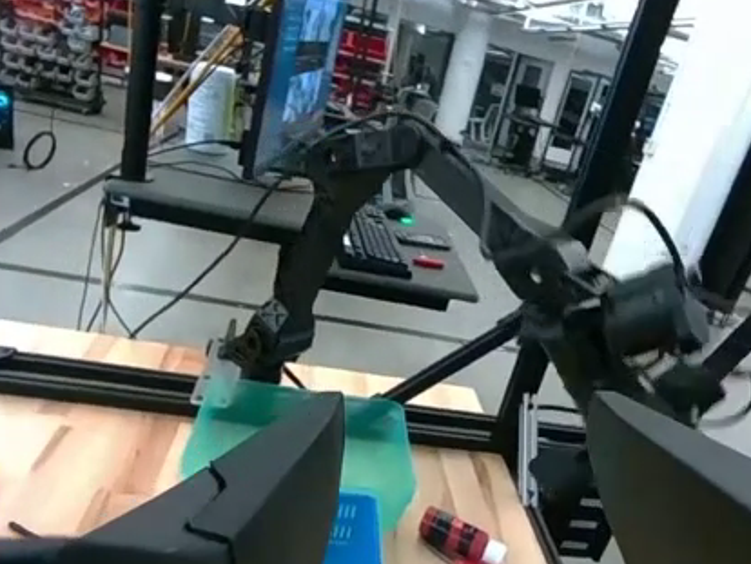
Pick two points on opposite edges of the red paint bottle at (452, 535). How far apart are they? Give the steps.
True size: about 10.2 cm
Endpoints: (421, 520), (504, 561)
Size in pixels = sqrt((504 - 421)^2 + (561 - 520)^2) = 93 px
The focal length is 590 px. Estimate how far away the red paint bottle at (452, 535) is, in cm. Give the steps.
Depth = focal length * true size / size in pixels = 590 * 10.2 / 93 = 64.7 cm
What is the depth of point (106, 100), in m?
6.031
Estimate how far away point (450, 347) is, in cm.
308.8
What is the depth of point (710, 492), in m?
0.070
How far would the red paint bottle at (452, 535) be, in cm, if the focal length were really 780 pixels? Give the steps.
Depth = focal length * true size / size in pixels = 780 * 10.2 / 93 = 85.5 cm
